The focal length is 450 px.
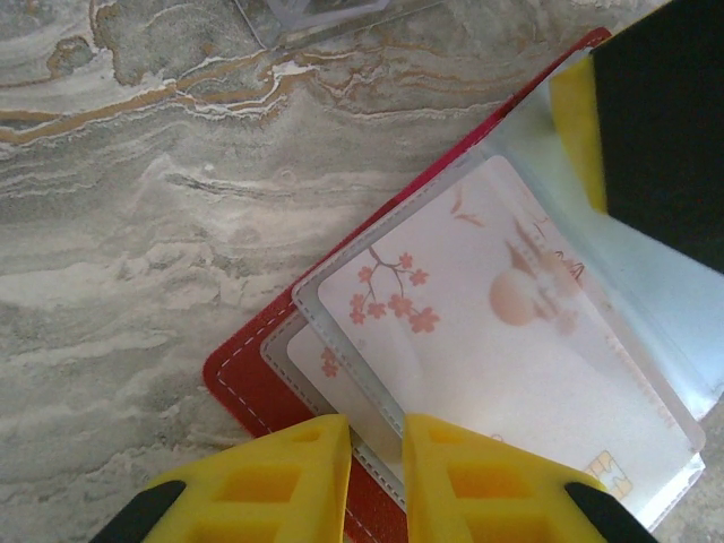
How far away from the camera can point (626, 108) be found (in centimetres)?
8.4

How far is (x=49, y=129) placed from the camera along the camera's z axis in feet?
0.288

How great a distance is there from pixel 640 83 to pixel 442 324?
2.33 inches

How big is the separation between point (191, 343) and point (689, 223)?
10.2cm

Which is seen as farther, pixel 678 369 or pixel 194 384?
pixel 678 369

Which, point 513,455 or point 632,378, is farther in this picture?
point 632,378

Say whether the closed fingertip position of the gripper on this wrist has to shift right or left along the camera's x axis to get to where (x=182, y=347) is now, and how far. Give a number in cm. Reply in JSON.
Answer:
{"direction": "left", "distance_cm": 3.9}

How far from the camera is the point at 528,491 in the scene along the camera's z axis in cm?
6.1

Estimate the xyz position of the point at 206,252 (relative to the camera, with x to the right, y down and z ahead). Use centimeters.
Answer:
(-3.4, -0.4, 9.4)

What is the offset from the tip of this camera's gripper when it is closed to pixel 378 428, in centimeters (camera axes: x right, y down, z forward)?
(0.1, -0.2, 0.2)

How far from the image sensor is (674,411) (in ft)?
0.360

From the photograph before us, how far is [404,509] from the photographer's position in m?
0.095

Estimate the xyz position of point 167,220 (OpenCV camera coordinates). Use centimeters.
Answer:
(-4.2, -1.1, 9.3)

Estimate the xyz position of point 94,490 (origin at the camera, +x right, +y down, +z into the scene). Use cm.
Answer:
(-5.1, 4.0, 8.1)

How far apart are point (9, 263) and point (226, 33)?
0.221 feet

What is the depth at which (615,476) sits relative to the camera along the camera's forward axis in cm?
10.3

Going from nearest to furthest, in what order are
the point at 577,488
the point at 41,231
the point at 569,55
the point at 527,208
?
1. the point at 577,488
2. the point at 41,231
3. the point at 527,208
4. the point at 569,55

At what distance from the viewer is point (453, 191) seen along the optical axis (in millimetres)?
104

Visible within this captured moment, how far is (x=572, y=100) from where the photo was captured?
0.306ft

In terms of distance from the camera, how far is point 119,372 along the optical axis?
0.086m

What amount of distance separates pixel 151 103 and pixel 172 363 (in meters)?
0.056

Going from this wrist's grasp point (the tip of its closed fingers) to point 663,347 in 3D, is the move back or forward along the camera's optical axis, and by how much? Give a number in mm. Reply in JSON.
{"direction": "forward", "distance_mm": 21}

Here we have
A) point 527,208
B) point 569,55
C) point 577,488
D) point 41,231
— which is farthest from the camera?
point 569,55

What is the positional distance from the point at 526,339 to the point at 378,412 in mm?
38

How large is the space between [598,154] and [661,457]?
2.91 inches

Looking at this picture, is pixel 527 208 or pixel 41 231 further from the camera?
pixel 527 208

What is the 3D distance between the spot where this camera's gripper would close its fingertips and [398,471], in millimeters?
10
